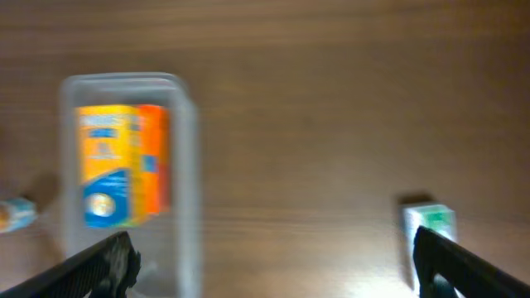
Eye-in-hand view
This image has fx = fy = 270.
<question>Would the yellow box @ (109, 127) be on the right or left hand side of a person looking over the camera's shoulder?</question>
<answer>left</answer>
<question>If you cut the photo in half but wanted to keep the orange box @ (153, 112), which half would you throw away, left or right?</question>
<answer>right</answer>
